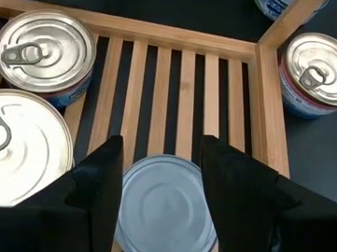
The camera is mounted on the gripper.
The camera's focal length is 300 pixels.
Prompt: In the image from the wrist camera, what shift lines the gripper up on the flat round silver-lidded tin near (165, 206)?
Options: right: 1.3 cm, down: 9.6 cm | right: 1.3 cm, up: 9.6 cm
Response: right: 1.3 cm, down: 9.6 cm

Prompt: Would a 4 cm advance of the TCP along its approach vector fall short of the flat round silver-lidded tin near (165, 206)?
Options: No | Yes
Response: Yes

